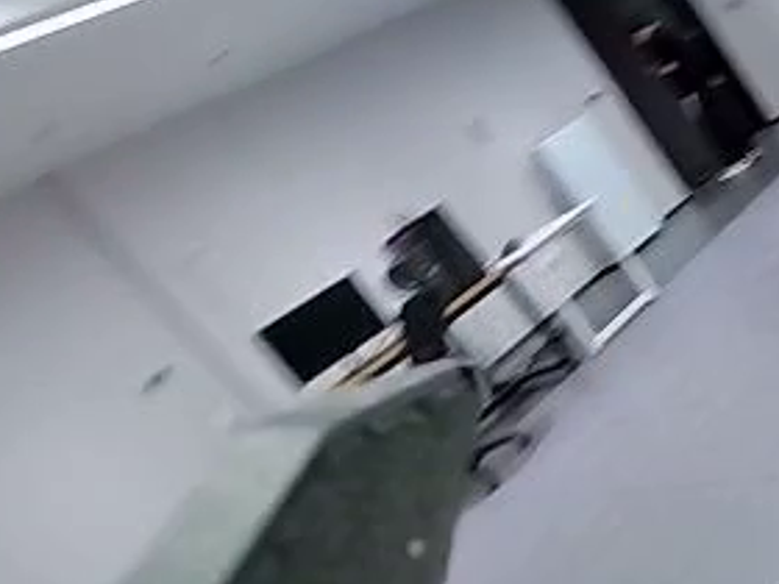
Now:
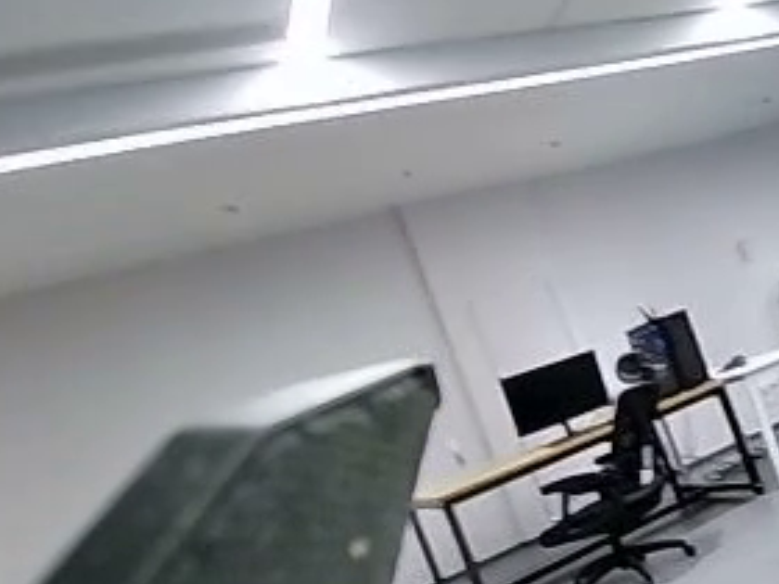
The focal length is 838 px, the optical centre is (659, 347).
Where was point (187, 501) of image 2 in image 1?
on the gripper
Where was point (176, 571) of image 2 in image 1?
on the gripper
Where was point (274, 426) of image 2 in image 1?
on the gripper
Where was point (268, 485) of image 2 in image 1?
on the gripper
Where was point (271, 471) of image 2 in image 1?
on the gripper
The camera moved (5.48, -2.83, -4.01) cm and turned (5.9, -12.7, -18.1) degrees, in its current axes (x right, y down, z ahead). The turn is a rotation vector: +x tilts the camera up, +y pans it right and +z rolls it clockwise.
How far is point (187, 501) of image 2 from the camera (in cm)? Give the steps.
In image 1: it moves with the camera, so can't triangulate
Depth ≈ 6.3 cm
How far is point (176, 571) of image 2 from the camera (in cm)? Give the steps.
In image 1: it moves with the camera, so can't triangulate
Depth ≈ 5.9 cm
